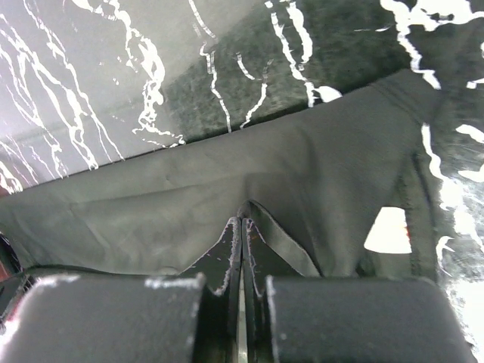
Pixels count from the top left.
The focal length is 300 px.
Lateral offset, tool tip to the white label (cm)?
right by 8.9
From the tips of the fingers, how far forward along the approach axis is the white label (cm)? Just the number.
0.9
